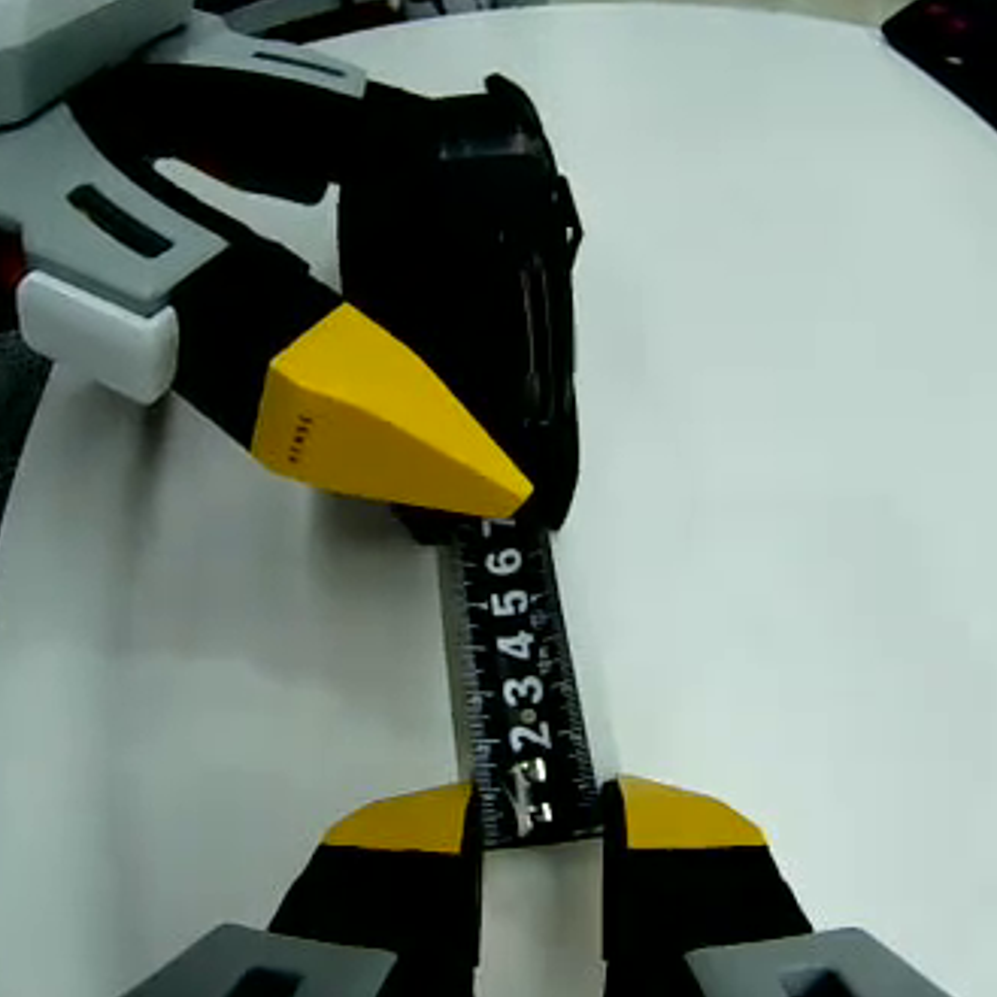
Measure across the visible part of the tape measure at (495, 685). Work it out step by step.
Real size ≈ 2.6 cm
Opposite edges: (454, 693), (570, 671)
Apparent size = √((570 - 454)² + (693 - 671)²) = 118 px
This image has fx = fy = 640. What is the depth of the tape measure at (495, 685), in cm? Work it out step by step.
Depth = focal length · real size / apparent size = 640 · 2.6 / 118 = 14.1 cm
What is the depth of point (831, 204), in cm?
23.4
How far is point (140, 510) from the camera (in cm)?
17.0
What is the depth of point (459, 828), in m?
0.08
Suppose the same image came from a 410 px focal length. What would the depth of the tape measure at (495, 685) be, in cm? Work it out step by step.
Depth = focal length · real size / apparent size = 410 · 2.6 / 118 = 9.0 cm
